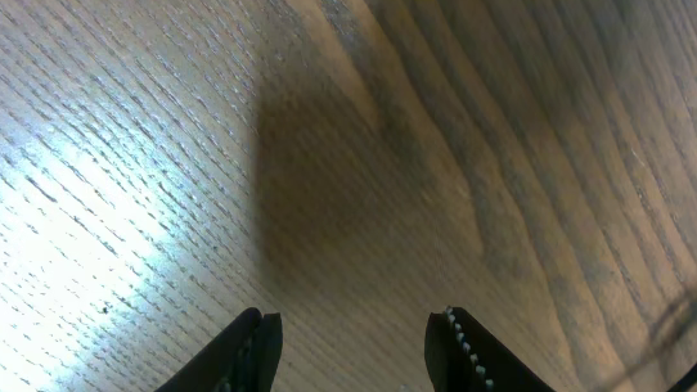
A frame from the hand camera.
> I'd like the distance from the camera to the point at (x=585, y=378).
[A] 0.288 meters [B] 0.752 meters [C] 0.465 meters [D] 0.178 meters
[D]
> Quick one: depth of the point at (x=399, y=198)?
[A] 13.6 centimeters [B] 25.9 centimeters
[A]
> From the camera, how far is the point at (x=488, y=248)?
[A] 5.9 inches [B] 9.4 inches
[A]
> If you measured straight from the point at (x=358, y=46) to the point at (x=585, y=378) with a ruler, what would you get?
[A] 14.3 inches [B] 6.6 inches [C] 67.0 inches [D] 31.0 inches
[B]
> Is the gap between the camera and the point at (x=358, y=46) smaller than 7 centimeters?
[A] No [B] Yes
[A]
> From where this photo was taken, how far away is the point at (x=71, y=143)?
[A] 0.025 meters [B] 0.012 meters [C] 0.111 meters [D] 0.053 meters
[C]
